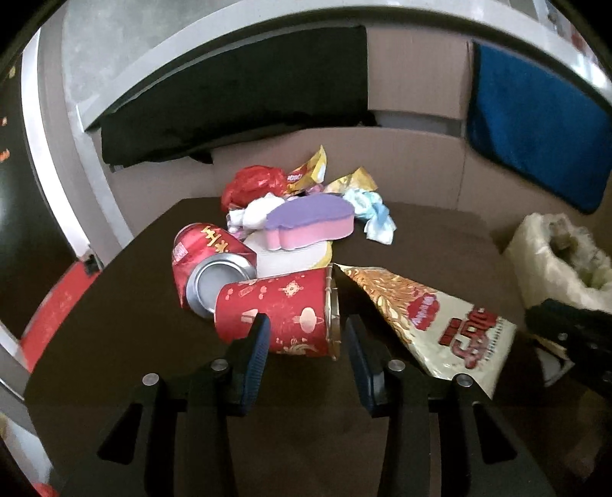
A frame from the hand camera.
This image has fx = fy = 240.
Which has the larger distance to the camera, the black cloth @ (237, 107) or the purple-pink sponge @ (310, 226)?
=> the black cloth
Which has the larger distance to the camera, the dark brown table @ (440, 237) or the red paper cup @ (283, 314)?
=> the dark brown table
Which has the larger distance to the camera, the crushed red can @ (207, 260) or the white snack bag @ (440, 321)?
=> the crushed red can
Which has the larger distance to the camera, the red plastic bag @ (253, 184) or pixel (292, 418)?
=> the red plastic bag @ (253, 184)
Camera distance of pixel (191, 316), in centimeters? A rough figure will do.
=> 21 cm
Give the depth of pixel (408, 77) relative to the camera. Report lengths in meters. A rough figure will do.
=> 0.22 m
